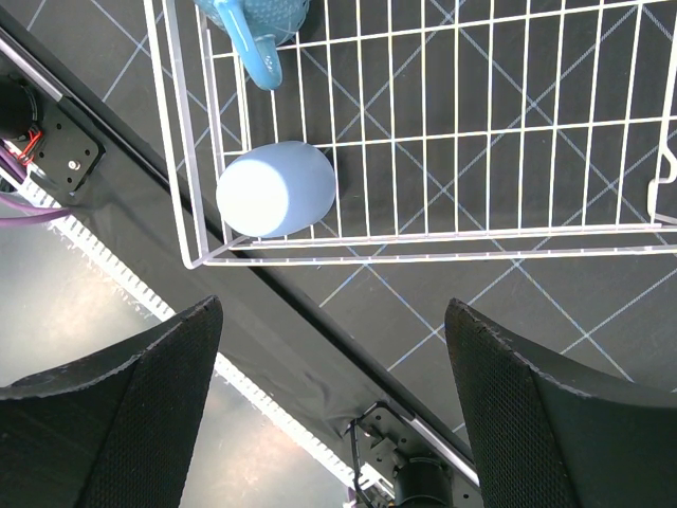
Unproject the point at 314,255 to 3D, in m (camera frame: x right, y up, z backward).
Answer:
(-0.027, -0.002, -0.439)

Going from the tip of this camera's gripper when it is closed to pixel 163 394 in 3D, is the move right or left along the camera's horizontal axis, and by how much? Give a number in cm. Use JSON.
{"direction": "left", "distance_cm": 4.0}

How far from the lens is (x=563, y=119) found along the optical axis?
0.370 meters

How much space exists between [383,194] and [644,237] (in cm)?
24.8

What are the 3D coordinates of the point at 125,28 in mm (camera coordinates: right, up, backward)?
(-214, 225, -409)

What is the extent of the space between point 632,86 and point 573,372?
0.373 metres

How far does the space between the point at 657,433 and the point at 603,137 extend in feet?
1.294

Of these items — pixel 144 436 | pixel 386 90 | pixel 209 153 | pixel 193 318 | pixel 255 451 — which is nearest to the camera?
pixel 144 436

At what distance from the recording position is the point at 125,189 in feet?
1.477

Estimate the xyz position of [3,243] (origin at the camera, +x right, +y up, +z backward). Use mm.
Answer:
(-404, 12, -492)

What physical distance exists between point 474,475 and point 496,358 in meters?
0.458

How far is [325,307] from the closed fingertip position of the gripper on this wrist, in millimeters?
306

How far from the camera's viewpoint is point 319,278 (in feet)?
1.463

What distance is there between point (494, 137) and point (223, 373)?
39.1 centimetres

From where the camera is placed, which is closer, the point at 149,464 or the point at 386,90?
the point at 149,464

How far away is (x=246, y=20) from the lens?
0.284 m

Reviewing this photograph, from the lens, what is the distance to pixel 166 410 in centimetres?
10.1

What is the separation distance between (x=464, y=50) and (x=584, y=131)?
0.427ft

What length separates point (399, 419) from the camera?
0.469 meters

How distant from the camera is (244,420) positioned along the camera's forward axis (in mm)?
503

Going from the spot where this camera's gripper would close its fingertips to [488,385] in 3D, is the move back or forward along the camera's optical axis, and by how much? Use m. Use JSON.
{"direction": "back", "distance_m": 0.044}

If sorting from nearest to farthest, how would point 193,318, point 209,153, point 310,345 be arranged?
point 193,318 < point 209,153 < point 310,345

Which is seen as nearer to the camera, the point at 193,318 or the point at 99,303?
the point at 193,318

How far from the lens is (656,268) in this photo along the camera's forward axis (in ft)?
1.278

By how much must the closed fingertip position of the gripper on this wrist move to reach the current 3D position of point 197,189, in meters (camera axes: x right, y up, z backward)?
(-0.112, 0.069, -0.183)

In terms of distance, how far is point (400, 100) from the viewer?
38.7 centimetres

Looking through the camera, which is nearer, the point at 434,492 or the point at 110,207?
the point at 434,492
